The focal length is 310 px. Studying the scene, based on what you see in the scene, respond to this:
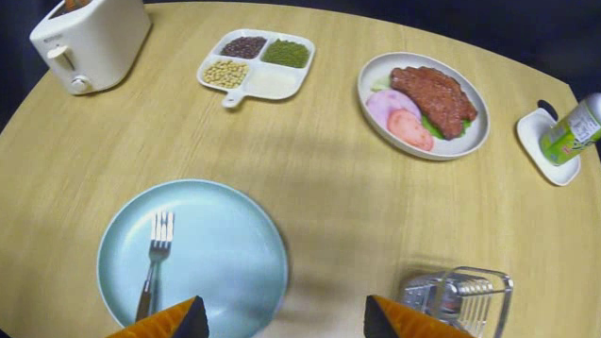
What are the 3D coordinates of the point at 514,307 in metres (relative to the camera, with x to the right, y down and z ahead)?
(0.262, 0.186, 0.269)

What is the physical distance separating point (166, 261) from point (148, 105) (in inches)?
10.05

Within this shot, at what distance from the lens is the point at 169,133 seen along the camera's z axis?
372mm

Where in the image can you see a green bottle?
[579,125]

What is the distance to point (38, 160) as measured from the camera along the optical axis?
13.35 inches

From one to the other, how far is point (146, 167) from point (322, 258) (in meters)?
0.239

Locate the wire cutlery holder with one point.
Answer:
(468, 296)

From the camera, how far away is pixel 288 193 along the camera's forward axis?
33.7 cm

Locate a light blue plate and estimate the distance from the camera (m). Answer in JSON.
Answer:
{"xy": [223, 244], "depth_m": 0.297}

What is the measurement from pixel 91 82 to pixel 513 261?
65.3 centimetres

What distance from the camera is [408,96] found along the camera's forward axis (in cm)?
40.2

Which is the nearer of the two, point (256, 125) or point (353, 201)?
point (353, 201)

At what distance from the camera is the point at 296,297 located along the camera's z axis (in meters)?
0.278

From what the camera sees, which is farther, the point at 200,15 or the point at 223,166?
the point at 200,15

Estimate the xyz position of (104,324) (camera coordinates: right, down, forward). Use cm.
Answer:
(-21.1, 19.1, 24.3)

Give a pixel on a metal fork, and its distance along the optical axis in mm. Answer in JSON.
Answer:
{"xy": [155, 261], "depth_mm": 279}

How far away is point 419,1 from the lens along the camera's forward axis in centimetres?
53.7

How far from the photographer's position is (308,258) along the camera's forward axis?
0.301 meters

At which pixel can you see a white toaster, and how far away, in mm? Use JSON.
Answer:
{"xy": [91, 37], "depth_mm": 315}

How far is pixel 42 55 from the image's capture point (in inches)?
11.99

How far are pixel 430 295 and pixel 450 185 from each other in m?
0.169
